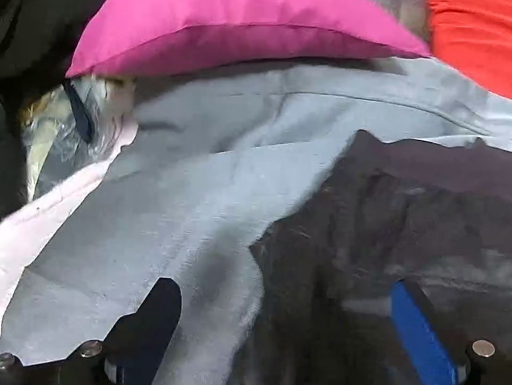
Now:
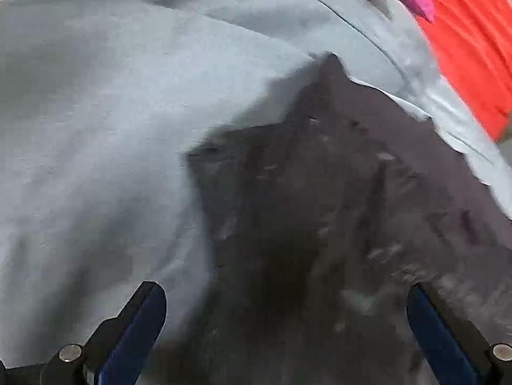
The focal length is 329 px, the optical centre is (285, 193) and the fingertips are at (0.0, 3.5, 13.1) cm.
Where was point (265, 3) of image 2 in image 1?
[291, 118]
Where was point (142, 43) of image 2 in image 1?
[211, 182]
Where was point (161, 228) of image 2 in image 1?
[236, 298]
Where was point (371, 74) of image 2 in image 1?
[405, 129]
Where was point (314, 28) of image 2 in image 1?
[340, 118]
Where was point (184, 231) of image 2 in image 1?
[253, 298]
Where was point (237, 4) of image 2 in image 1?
[270, 128]
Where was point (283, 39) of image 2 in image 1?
[318, 138]
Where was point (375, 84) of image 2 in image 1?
[410, 135]
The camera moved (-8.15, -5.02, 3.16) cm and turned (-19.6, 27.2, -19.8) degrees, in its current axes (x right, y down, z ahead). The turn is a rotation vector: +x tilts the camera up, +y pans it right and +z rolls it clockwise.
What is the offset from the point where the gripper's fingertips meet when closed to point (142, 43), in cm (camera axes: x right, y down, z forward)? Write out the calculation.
Same point in image 1: (211, 182)
Lens distortion: too large to triangulate
Depth ≈ 20.4 cm
Right of the camera ≈ -10.3 cm
Down from the camera ≈ -10.8 cm
Offset = (right, down, depth) - fingertips = (-10.3, -10.8, 20.4) - (0.0, 3.5, 13.1) = (-10.3, -14.3, 7.3) cm
Between the fingers? no
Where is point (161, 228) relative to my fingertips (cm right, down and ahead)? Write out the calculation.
Same point in image 1: (236, 298)
Lens distortion: small
Corrected for the turn = (236, 298) rotated by (19.6, -27.2, 19.8) degrees = (36, 135)
Parallax in x = 36 - 161 = -125 px
Pixels from centre = 36 - 285 = -249 px
Depth = (focal length · move right - pixels from centre · move ahead) / parallax = (329 · (-8.15) - (-249) · 3.16) / (-125) = (-2681.35 - (-786.84)) / (-125) = -1894.51 / (-125) = 15.2 cm
Right of the camera ≈ -6.0 cm
Down from the camera ≈ 1.7 cm
Offset = (right, down, depth) - fingertips = (-6.0, 1.7, 15.2) - (0.0, 3.5, 13.1) = (-6.0, -1.8, 2.1) cm
Between the fingers? no
